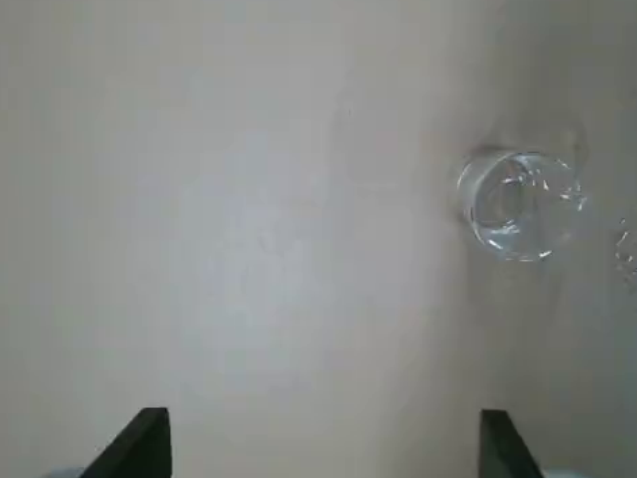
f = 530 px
- What is the depth value of the surface at (76,156)? Round it.
- The surface at (76,156) sits about 0.59 m away.
- What is the depth value of the surface at (8,68)? Round it.
- The surface at (8,68) sits about 0.58 m away.
- What is the depth value of the surface at (376,3)? Round it.
- The surface at (376,3) sits about 0.52 m away.
- What is the depth value of the surface at (49,224)? Round it.
- The surface at (49,224) sits about 0.61 m away.
- What is the depth value of the surface at (350,199)? Round it.
- The surface at (350,199) sits about 0.56 m away.
